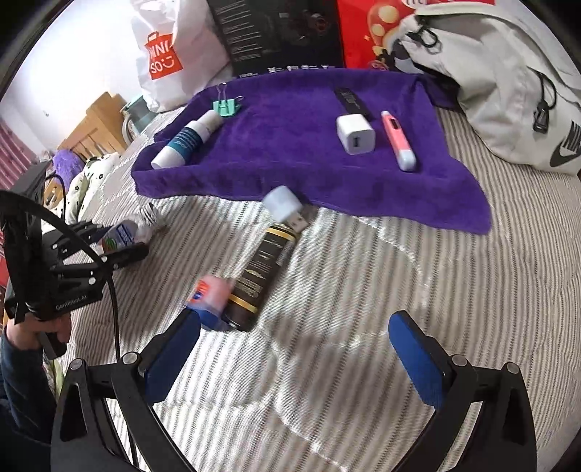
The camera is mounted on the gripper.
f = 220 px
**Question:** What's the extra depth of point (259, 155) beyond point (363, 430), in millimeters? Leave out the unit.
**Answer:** 115

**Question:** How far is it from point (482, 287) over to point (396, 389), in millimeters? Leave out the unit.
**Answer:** 94

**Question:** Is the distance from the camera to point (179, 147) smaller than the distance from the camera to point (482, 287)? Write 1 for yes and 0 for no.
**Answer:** 0

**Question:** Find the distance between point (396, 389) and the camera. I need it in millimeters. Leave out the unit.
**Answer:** 105

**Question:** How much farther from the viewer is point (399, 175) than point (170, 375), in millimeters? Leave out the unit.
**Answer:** 58

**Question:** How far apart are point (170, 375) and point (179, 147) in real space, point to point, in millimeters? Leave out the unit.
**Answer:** 235

